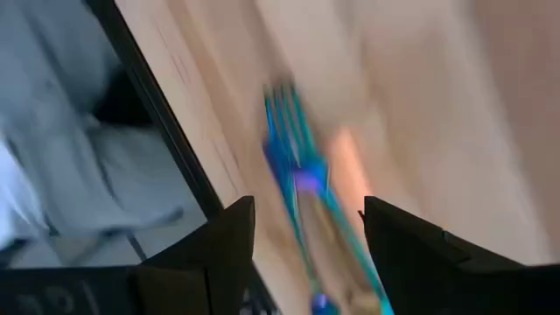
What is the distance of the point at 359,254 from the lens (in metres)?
0.193

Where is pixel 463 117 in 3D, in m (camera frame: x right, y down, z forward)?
(0.091, -0.020, 0.143)

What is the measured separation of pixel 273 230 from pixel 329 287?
60 millimetres

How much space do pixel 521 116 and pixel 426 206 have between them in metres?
0.065

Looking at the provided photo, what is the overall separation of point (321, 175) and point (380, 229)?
96mm

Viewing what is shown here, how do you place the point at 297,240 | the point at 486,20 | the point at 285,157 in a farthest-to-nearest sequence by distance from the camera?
the point at 297,240 > the point at 285,157 > the point at 486,20

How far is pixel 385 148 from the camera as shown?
0.163 meters

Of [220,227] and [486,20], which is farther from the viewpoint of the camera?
[486,20]

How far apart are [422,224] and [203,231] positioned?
60 mm

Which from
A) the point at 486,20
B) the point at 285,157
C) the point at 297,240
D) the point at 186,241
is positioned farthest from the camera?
the point at 297,240

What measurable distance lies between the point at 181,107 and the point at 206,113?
0.021m

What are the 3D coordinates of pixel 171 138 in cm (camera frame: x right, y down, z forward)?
(-8.7, -1.4, 21.5)

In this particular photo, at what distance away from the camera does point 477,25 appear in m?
0.129

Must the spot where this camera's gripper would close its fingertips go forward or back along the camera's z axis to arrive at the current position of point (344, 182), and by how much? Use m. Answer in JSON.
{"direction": "forward", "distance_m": 0.070}

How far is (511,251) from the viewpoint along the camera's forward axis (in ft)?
0.515

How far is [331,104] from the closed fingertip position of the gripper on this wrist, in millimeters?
76

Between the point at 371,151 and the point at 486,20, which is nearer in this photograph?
the point at 486,20

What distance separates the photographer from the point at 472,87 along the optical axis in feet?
0.451

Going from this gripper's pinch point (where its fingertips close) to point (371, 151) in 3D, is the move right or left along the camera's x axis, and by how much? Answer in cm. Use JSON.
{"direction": "right", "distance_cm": 4.0}

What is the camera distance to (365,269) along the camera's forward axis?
19.6cm

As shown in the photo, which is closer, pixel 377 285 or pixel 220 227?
pixel 220 227

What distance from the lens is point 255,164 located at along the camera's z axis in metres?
0.199

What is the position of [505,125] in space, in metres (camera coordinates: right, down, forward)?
(0.108, -0.015, 0.138)

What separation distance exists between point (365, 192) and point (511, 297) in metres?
0.132

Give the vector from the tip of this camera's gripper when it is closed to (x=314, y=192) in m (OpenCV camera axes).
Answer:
(0.009, 0.006, 0.081)

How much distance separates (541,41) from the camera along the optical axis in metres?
0.123

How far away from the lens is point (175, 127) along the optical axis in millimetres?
211
